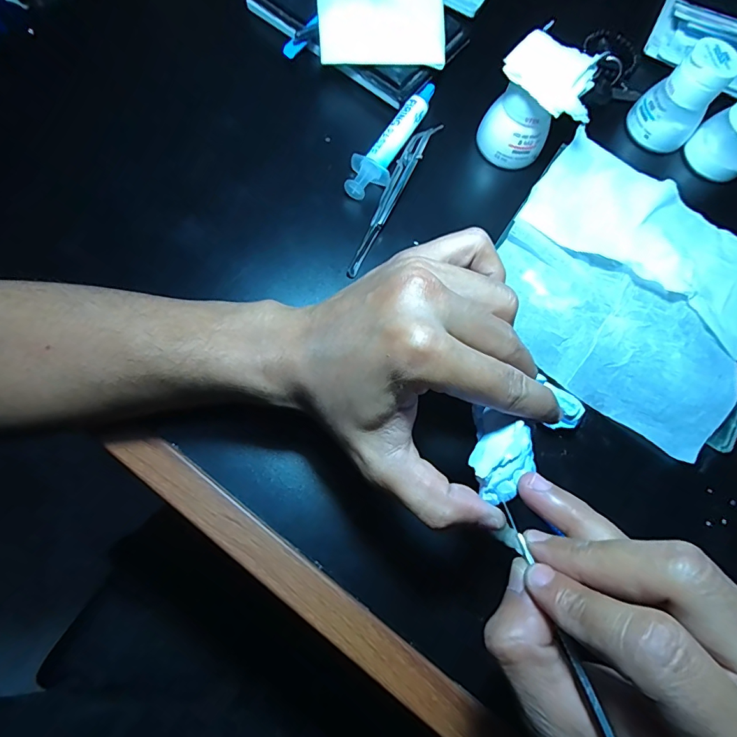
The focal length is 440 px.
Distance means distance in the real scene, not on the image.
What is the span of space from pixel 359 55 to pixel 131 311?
25.5 centimetres

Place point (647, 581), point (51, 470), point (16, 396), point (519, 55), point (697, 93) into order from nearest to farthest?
point (647, 581) < point (16, 396) < point (519, 55) < point (697, 93) < point (51, 470)

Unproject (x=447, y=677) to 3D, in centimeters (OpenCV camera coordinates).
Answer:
(4.3, 16.6, 23.8)

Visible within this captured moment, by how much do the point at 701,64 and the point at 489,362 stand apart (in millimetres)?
301

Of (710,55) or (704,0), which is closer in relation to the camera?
(710,55)

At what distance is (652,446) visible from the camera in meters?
0.29

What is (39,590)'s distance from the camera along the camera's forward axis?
0.46 meters

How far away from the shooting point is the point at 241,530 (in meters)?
0.25

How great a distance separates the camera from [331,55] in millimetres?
322

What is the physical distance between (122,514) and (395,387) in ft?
1.54

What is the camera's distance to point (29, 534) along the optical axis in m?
0.44

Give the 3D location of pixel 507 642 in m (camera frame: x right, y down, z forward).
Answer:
(0.049, 0.097, 0.157)

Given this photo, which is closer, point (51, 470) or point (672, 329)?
point (672, 329)

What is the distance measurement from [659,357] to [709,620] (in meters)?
0.20

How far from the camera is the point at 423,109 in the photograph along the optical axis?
33.1 cm

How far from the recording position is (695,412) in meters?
0.28

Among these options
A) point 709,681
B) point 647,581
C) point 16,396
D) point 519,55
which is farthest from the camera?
point 519,55

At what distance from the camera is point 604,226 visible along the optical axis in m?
0.31

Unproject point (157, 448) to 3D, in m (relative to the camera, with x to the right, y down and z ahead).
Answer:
(-0.123, 0.047, 0.257)

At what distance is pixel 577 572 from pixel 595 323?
186mm

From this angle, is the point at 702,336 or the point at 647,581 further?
the point at 702,336

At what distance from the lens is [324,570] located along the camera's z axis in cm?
25.0

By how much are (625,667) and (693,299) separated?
0.25 m
